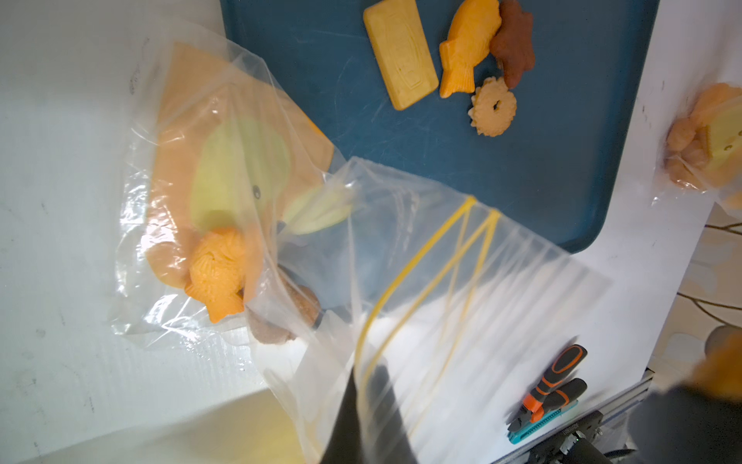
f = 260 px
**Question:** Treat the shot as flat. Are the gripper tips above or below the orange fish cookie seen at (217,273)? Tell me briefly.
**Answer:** In the shot, the gripper tips are below the orange fish cookie seen at (217,273).

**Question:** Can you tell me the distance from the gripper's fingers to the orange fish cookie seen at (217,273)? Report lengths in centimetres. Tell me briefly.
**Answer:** The separation between the fingertips and the orange fish cookie seen at (217,273) measures 11.0 centimetres.

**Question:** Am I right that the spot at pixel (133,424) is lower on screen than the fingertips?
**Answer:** Yes.

